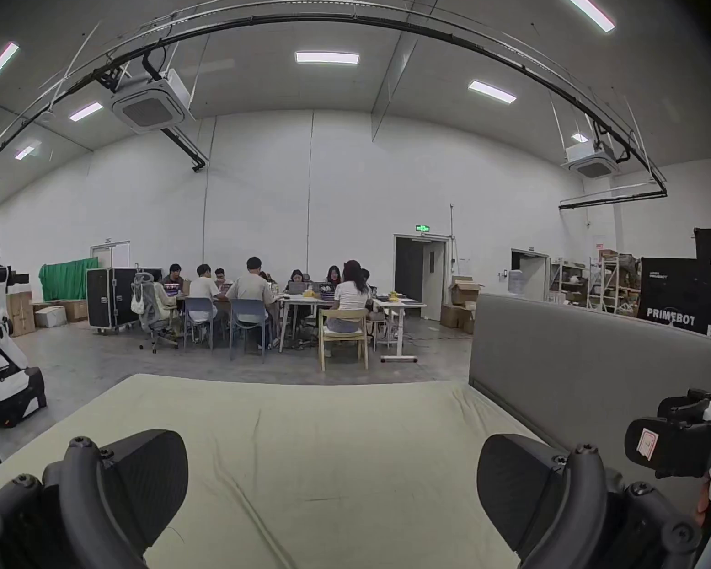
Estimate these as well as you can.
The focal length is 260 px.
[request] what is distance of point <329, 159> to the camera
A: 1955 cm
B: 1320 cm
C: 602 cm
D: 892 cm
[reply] C
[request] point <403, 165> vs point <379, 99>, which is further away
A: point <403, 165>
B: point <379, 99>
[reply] A
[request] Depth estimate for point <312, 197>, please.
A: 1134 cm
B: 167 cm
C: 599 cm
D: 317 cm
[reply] C
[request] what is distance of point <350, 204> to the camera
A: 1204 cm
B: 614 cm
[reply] B
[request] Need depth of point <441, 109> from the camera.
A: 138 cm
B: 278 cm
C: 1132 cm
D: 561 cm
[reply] D
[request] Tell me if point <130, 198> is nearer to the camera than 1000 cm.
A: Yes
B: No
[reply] A
